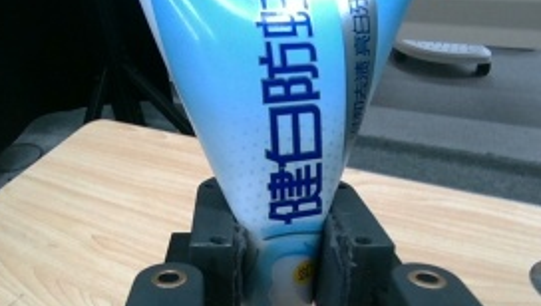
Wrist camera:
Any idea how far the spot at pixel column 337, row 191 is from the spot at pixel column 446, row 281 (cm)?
Straight line: 3.0 centimeters.
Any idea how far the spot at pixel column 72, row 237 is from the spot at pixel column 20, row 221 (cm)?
Straight line: 7.0 centimeters.
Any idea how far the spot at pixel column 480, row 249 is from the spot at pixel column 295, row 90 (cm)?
Straight line: 34.8 centimeters.
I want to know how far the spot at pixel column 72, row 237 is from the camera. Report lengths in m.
That's 0.401 meters.
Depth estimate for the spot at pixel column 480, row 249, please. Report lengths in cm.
I'd estimate 36.5 centimeters.
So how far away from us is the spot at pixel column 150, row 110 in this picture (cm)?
The spot at pixel column 150, row 110 sits about 185.5 centimeters away.
